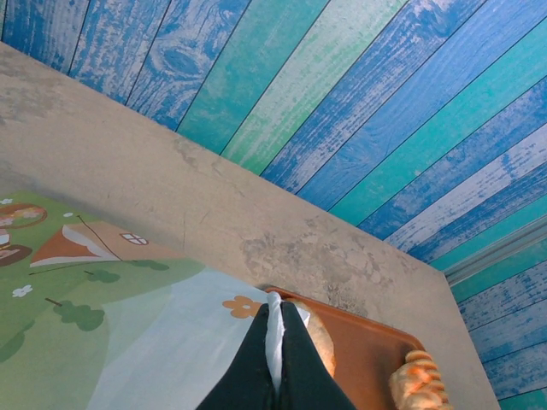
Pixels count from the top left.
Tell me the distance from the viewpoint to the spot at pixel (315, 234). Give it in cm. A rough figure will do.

Looks like 67 cm.

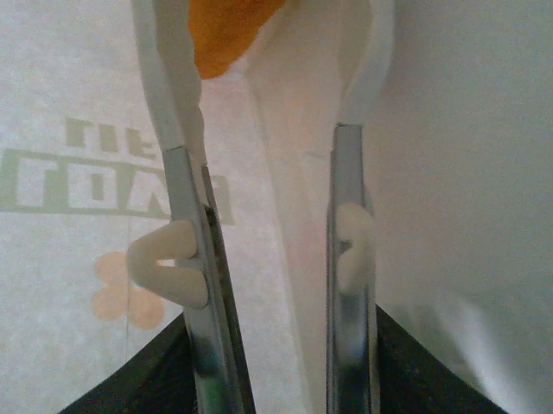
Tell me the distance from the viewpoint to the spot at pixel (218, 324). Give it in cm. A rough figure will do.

Looks like 7 cm.

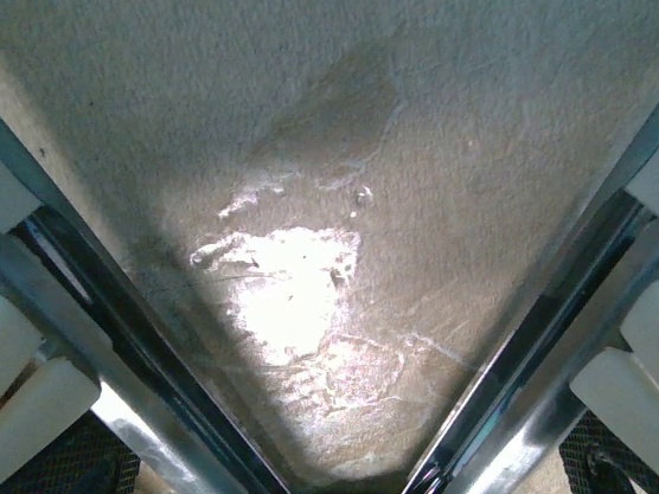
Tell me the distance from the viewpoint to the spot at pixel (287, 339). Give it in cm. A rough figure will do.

Looks like 9 cm.

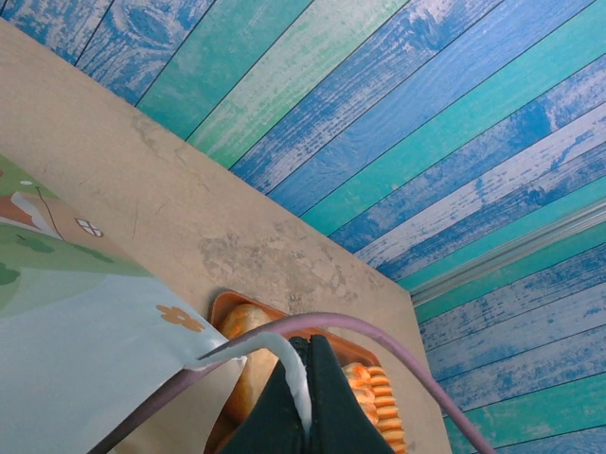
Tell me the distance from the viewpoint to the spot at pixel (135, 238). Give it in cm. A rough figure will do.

Looks like 45 cm.

